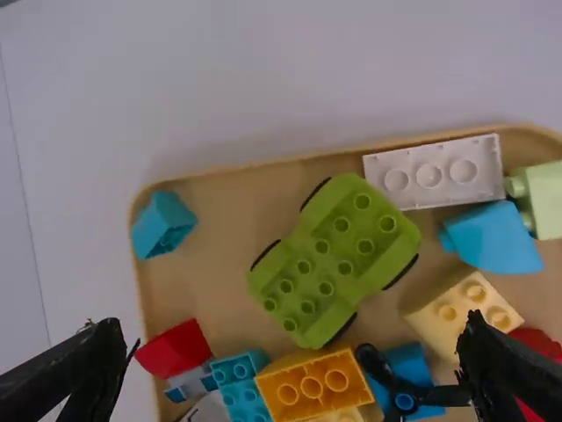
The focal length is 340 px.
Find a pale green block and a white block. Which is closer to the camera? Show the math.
Pale green block: at (536, 186), depth ≈ 14.5 cm
White block: at (455, 171), depth ≈ 17.1 cm
Depths: 14.5 < 17.1
Closer: pale green block
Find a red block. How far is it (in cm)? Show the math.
Location: (180, 349)
Edges: (144, 367), (204, 337)
Size in pixels = √((204 - 144)² + (367 - 337)²) = 67 px
Physical size ≈ 4.4 cm
Depth = focal length · physical size / size in pixels = 340 · 4.4 / 67 = 22.3 cm
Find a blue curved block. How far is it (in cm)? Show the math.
Location: (490, 237)
Edges: (474, 209), (500, 273)
Size in pixels = √((500 - 474)² + (273 - 209)²) = 69 px
Physical size ≈ 3.0 cm
Depth = focal length · physical size / size in pixels = 340 · 3.0 / 69 = 14.8 cm
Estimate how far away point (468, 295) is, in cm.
16.7
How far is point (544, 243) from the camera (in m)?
0.17
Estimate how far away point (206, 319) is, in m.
0.24
